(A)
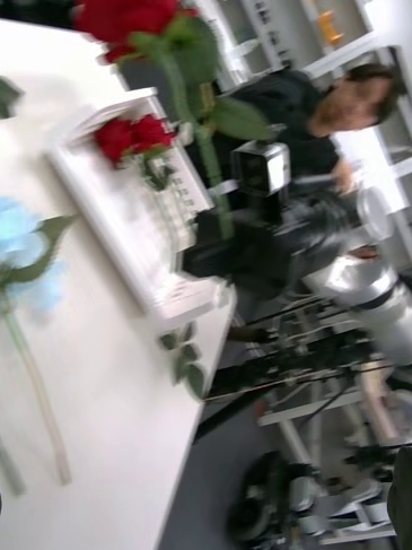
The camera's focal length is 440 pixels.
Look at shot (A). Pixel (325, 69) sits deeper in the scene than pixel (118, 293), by 141.8 inches.
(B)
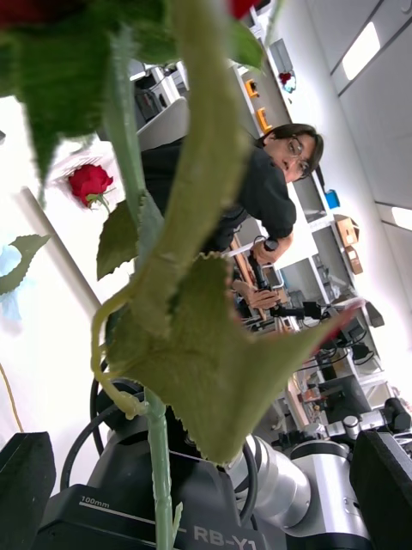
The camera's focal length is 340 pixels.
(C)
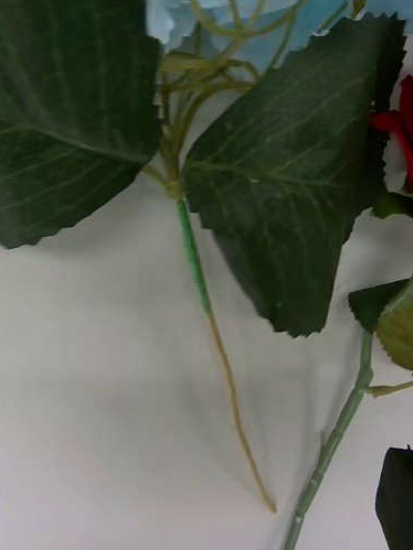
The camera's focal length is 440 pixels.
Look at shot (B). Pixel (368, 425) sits 76.3 inches from the camera.
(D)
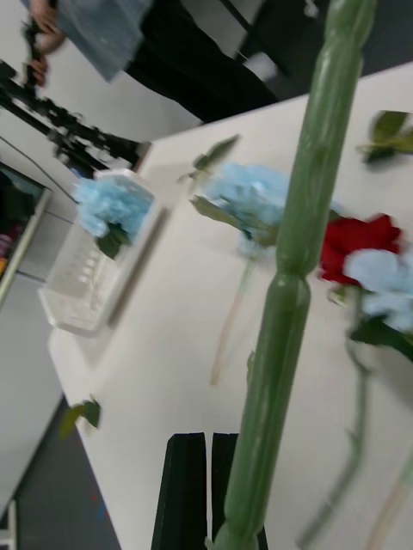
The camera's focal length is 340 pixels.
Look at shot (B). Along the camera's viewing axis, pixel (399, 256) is 193.8 inches out.
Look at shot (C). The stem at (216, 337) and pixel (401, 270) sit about 3.5 inches from each other.
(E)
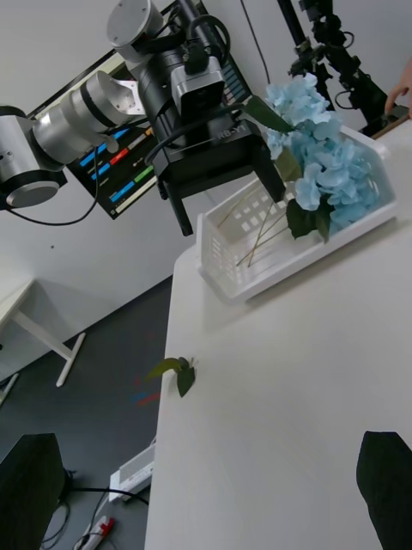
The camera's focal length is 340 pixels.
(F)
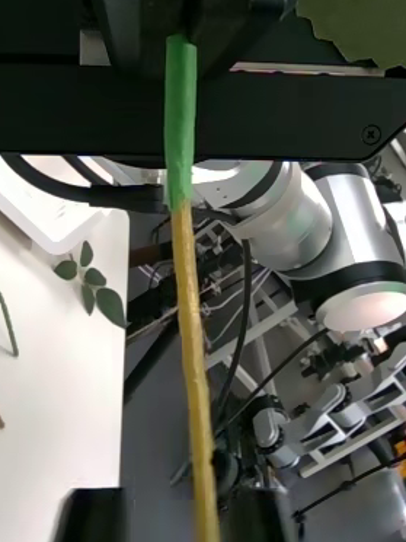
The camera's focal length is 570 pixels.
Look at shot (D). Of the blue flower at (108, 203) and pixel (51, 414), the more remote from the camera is pixel (51, 414).
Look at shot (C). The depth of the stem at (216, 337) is 7.7 inches.
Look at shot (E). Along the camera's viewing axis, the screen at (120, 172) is 70.4 inches out.
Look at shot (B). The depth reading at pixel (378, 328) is 208.1 inches.
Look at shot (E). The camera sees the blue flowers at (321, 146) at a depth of 21.9 inches.
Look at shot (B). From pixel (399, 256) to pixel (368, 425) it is 146.8 inches.
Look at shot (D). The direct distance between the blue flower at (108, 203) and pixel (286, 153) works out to 15.3 inches.
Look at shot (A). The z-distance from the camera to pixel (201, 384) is 31.7 inches.
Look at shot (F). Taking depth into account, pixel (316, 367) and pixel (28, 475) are 78.0 inches apart.
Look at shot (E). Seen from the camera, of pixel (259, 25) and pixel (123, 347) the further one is pixel (123, 347).
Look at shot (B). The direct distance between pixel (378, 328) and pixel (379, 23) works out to 158.3 inches.
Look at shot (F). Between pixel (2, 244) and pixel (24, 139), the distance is 25.2 inches.
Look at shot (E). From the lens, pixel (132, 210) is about 97.4 inches away.
